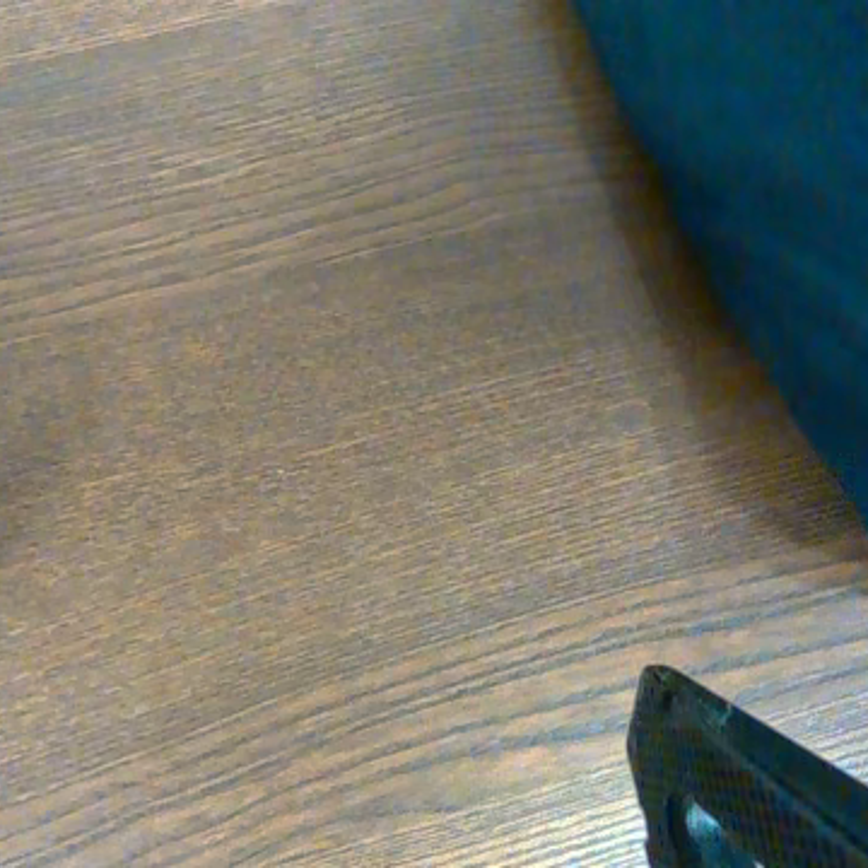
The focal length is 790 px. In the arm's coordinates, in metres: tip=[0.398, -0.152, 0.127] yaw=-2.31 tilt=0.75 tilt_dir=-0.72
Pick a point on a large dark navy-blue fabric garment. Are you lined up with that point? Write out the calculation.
Large dark navy-blue fabric garment: pixel (859, 128)
Going straight down, the gripper lands at: (322, 691)
Gap right in the picture ~ 0.143 m
Gap up in the picture ~ 0.143 m
Picture right, in the arm's axes = (cos(yaw), sin(yaw)) = (cos(-2.31), sin(-2.31)) = (-0.674, -0.739)
Picture up, in the arm's axes = (-sin(yaw), cos(yaw)) = (0.739, -0.674)
Move = gap right * picture right + gap up * picture up = 0.143 * (-0.674, -0.739) + 0.143 * (0.739, -0.674) = (0.009, -0.202) m
Target = tip + move = (0.398, -0.152) + (0.009, -0.202) = (0.407, -0.354) m
Length of the move = sqrt(0.009**2 + (-0.202)**2) = 0.202 m
Lined up (within 0.02 m)? 0.202 >= 0.02, so no
